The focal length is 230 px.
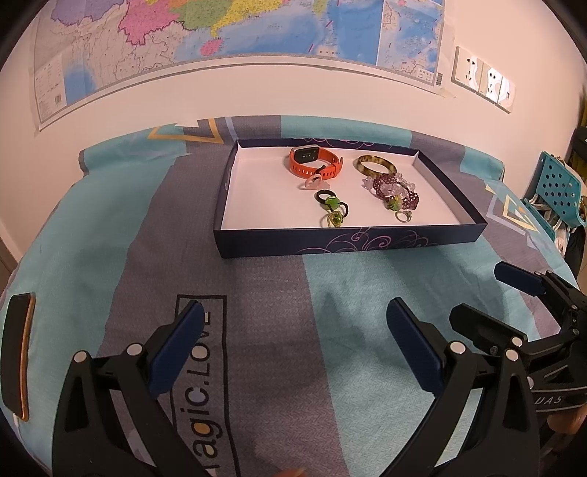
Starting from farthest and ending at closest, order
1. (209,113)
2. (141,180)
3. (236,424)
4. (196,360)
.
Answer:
1. (209,113)
2. (141,180)
3. (196,360)
4. (236,424)

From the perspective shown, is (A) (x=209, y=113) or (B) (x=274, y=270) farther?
(A) (x=209, y=113)

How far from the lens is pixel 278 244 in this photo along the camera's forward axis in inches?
7.01

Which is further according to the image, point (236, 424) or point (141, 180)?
point (141, 180)

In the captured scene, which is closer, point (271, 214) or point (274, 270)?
point (274, 270)

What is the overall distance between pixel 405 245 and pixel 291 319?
0.426 feet

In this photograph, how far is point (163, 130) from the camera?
31.4cm

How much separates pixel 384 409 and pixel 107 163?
0.54m

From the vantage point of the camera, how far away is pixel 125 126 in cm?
30.3

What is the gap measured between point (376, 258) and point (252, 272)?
0.360ft

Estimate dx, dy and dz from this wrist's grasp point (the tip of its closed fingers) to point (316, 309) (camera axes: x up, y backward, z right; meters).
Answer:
(-0.018, -0.027, 0.016)

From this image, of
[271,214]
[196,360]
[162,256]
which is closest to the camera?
[196,360]

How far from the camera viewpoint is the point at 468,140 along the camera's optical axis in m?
0.39

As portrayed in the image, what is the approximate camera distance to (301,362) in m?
0.13

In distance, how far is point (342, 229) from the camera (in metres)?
0.17

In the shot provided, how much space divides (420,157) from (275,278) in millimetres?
315

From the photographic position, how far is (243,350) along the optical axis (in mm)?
132

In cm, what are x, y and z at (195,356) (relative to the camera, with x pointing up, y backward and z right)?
(-7.9, -12.4, -6.6)

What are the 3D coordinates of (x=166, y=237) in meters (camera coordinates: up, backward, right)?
(-0.001, -0.194, -0.125)

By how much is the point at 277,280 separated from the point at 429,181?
0.29 m

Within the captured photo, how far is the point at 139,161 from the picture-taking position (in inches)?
12.56

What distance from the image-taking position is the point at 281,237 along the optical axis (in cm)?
17.3

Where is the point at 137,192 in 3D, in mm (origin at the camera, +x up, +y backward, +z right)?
(60, -246, -213)

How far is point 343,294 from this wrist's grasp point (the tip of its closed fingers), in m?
0.05

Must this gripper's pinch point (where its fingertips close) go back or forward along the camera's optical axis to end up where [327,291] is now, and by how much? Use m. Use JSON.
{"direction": "forward", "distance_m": 0.038}

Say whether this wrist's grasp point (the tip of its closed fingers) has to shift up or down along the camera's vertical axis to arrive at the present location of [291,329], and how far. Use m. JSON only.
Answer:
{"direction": "down", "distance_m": 0.029}
